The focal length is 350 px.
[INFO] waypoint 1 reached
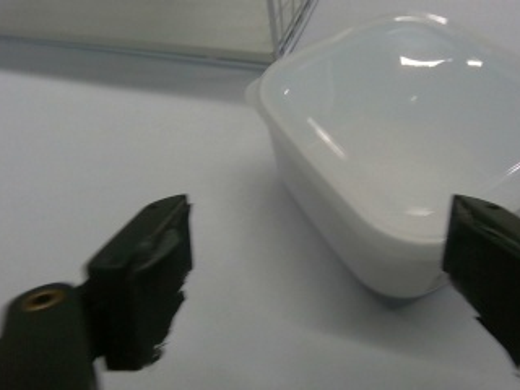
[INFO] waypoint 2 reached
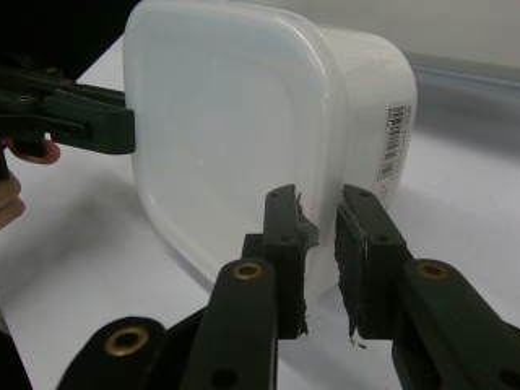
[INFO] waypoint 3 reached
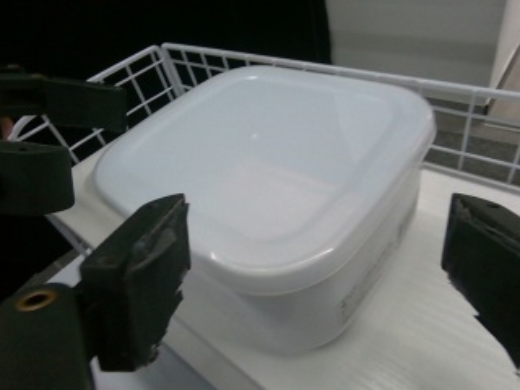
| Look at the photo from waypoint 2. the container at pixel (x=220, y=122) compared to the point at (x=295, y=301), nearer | point at (x=295, y=301) |
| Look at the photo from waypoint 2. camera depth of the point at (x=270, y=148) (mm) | 115 |
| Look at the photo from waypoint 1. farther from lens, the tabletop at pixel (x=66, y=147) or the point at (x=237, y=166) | tabletop at pixel (x=66, y=147) |
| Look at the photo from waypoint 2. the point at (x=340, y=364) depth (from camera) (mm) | 156 |
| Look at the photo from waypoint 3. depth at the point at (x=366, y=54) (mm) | 1829 |
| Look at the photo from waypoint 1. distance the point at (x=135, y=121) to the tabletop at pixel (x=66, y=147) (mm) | 52 |
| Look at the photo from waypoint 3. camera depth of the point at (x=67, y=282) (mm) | 485 |
